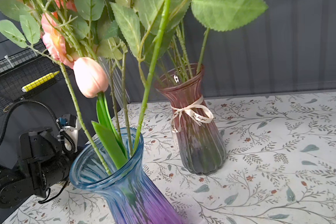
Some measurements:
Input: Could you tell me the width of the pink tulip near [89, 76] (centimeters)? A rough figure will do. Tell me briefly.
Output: A gripper closing on the pink tulip near [89, 76] needs an opening of about 3cm.
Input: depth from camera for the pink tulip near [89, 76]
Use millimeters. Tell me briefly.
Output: The pink tulip near [89, 76] lies at roughly 212mm from the camera.
